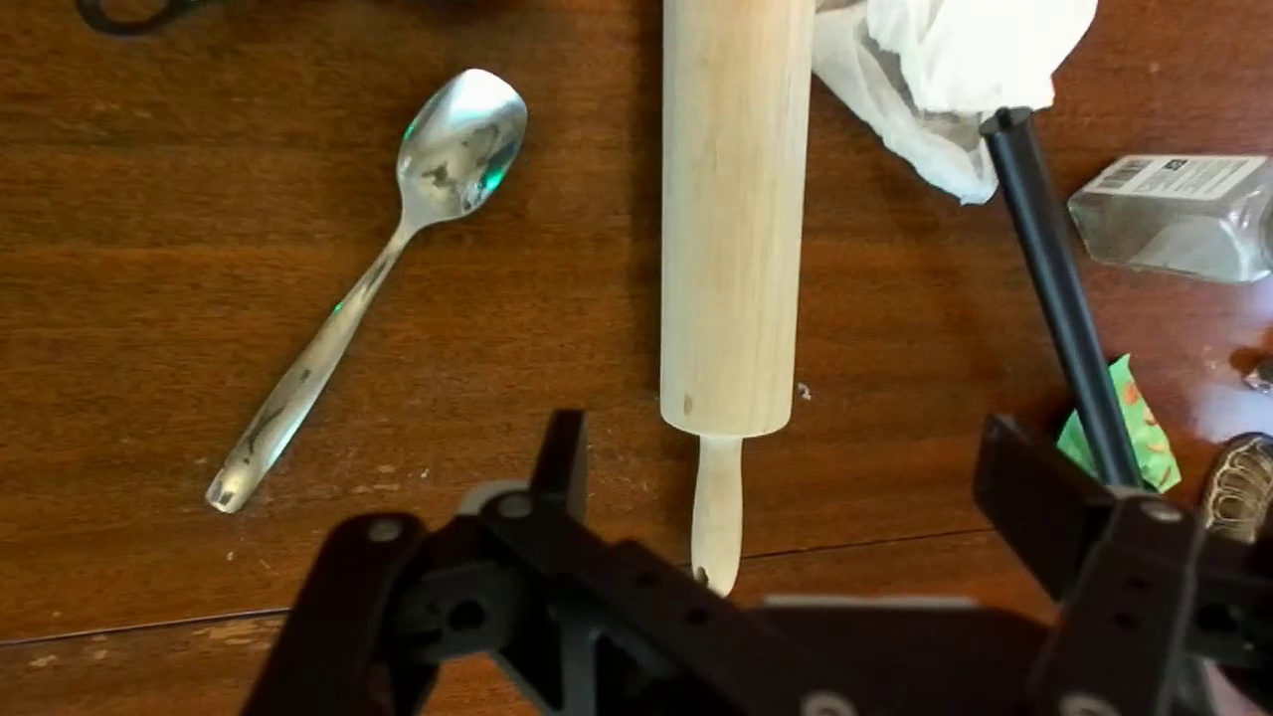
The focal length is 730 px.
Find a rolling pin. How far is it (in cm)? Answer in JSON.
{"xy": [732, 278], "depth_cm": 27.8}
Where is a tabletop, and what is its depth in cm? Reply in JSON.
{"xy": [180, 328], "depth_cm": 28.5}
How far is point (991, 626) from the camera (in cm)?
9.2
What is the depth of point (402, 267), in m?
0.30
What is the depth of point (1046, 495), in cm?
13.3
